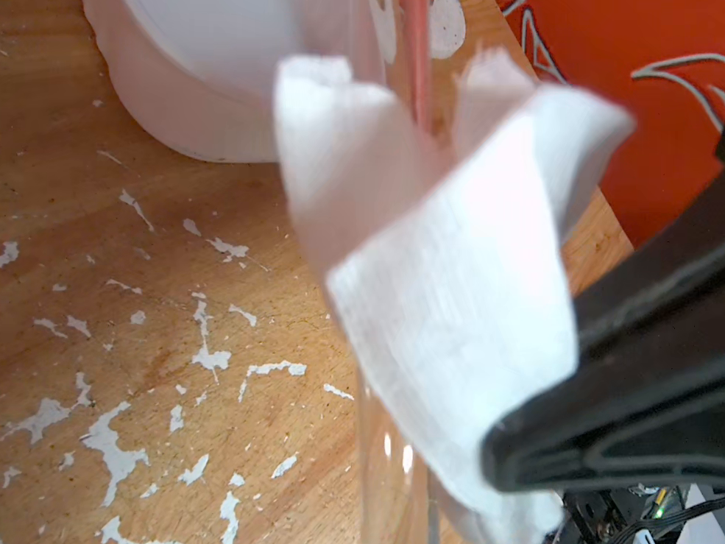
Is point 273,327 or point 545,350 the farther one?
point 273,327

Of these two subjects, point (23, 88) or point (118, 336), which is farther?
point (23, 88)

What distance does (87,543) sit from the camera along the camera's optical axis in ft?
0.599

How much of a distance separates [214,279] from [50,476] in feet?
0.335

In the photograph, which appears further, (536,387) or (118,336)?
(118,336)

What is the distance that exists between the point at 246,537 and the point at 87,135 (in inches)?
7.24

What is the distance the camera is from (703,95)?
0.542 metres

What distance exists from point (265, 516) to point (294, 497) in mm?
16

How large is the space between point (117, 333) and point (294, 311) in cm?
8.5

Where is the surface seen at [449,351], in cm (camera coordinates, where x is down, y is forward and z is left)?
(1.0, 6.2, -1.1)

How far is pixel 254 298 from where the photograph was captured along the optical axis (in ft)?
0.852

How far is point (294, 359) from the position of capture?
0.848 feet

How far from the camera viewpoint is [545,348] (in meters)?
0.062

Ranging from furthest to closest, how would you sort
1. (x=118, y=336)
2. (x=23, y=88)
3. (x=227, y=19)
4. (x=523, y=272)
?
(x=227, y=19) > (x=23, y=88) > (x=118, y=336) > (x=523, y=272)

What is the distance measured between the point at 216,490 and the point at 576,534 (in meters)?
0.265

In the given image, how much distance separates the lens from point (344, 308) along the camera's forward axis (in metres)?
0.061

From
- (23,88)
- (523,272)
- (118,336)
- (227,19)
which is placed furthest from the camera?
(227,19)

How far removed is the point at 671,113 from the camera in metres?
0.567

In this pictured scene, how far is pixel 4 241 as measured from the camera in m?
0.209

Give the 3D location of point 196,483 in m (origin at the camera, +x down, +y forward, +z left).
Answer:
(0.084, 0.210, 0.069)

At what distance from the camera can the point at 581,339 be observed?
2.48 inches

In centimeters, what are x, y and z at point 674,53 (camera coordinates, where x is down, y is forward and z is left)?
(-22.8, 54.8, -35.3)
